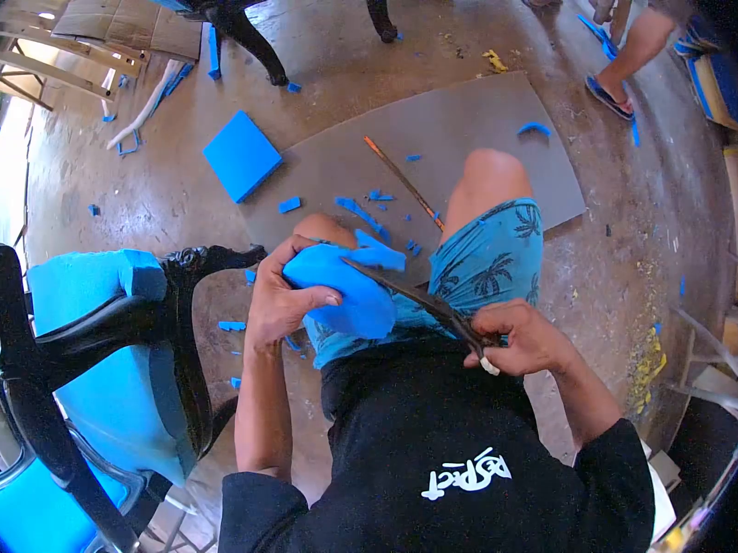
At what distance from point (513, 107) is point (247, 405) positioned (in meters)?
0.903

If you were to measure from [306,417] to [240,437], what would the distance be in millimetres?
576

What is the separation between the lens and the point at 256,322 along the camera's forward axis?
0.283 meters

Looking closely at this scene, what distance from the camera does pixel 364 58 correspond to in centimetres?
62.6

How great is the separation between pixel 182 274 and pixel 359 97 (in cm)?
61.2

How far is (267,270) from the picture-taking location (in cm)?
27.6

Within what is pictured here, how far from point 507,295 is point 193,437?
1.879 feet

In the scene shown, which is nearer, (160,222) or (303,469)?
(160,222)

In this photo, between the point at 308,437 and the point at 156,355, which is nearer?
the point at 156,355

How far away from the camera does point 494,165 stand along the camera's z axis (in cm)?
37.4

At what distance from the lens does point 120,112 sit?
0.698 meters

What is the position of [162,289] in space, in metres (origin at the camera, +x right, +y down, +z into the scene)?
(-0.289, 0.020, 0.321)

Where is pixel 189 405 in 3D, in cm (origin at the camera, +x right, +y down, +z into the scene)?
(-29.5, 22.0, 36.9)

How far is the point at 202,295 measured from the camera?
29.98 inches

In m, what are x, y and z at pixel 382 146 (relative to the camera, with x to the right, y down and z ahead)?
(0.037, -0.323, 0.654)

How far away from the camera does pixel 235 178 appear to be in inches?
25.98

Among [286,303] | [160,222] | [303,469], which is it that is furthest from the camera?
[303,469]

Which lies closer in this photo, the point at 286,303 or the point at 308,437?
the point at 286,303

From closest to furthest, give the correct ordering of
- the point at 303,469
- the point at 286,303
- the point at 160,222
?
the point at 286,303
the point at 160,222
the point at 303,469

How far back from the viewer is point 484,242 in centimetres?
39.1

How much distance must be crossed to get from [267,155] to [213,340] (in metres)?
0.595

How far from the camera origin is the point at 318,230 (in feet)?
1.931

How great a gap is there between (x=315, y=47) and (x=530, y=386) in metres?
1.202
